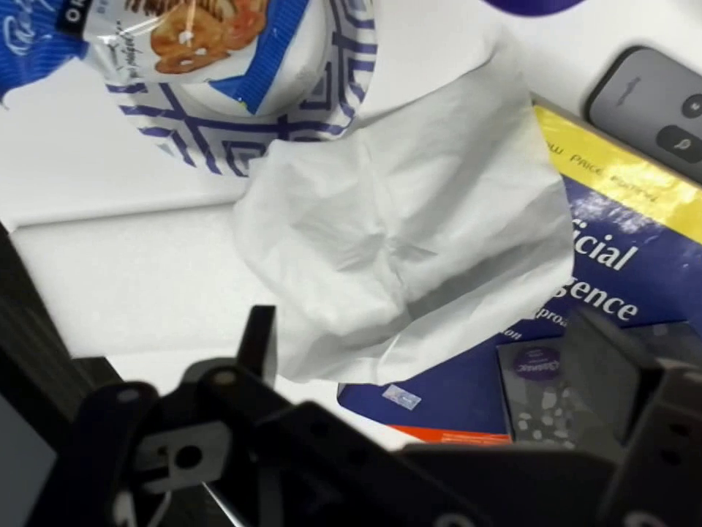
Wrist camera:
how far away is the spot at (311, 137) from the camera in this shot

293 millimeters

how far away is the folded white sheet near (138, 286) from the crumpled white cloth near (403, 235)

195 millimeters

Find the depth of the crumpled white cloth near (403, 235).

341 millimeters

